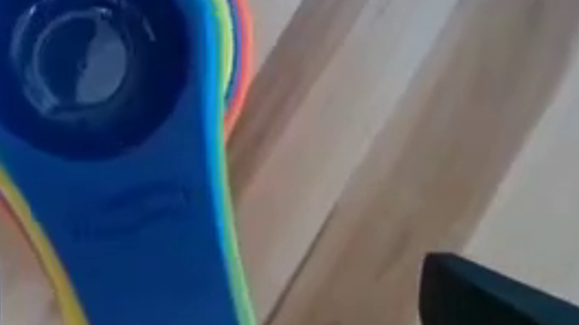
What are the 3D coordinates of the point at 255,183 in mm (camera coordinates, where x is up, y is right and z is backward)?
(-7, -12, -235)

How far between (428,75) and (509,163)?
0.131 ft

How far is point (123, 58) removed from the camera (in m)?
0.169

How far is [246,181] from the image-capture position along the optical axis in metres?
0.234

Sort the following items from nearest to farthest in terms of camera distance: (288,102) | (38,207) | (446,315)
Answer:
(446,315)
(38,207)
(288,102)

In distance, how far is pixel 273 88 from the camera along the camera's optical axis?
0.778 ft

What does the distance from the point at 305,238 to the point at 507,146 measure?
0.245ft

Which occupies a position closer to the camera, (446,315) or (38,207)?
(446,315)

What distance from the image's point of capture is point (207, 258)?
0.162 metres

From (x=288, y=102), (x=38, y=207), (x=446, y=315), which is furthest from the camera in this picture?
(x=288, y=102)

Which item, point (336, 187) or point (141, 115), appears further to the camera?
point (336, 187)

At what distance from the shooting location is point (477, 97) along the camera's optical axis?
0.830 ft

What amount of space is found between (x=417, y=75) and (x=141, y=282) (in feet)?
0.423

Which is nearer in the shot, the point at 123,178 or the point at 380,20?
the point at 123,178

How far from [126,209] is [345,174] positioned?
101 millimetres

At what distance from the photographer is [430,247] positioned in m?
0.248

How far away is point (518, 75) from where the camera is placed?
25.7 cm

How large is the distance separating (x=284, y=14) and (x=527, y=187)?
10.0cm

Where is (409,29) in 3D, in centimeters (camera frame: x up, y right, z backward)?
(4.4, 3.8, -24.8)

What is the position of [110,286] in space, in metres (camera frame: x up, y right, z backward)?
(-0.028, -0.041, -0.159)

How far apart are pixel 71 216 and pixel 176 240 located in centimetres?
2.4

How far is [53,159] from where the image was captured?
0.152m

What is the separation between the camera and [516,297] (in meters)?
0.095
